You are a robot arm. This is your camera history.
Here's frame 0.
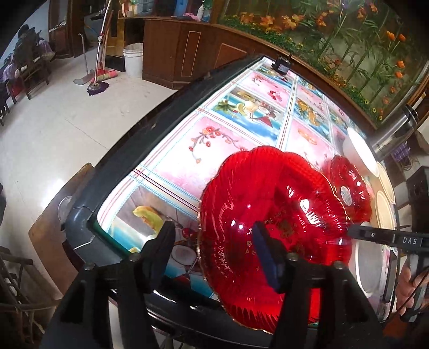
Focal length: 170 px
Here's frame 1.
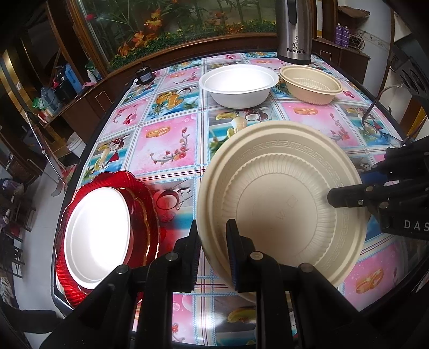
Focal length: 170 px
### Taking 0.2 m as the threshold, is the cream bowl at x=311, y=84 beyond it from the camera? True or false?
true

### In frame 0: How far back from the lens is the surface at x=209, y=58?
The camera is separated from the surface at x=209, y=58 by 1.180 m.

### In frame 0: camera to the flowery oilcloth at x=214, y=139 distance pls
By my estimate, the flowery oilcloth at x=214, y=139 is 0.232 m from the camera.

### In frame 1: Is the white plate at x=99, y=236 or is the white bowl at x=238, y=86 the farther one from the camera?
Ranking the white plate at x=99, y=236 and the white bowl at x=238, y=86 by depth, the farther comes out as the white bowl.

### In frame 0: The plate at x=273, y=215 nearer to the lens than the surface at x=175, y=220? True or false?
false

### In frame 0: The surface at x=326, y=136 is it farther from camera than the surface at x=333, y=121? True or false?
false

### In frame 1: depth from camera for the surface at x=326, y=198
Measured from the camera, the surface at x=326, y=198 is 0.135 m away.

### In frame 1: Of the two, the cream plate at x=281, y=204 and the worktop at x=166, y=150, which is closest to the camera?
Looking at the cream plate at x=281, y=204 and the worktop at x=166, y=150, what sits nearer the lens is the cream plate.

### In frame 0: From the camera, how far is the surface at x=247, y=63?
In camera coordinates, the surface at x=247, y=63 has a depth of 0.434 m.

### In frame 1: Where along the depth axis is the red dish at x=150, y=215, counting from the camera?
The depth at the red dish at x=150, y=215 is 0.167 m.

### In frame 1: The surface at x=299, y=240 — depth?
The surface at x=299, y=240 lies at roughly 0.134 m from the camera.

